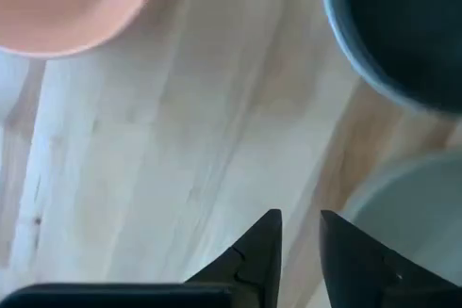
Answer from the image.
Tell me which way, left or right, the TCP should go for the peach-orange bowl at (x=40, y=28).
Left.
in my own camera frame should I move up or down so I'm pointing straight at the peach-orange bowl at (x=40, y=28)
Up.
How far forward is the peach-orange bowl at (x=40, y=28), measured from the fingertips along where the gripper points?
3.9in.
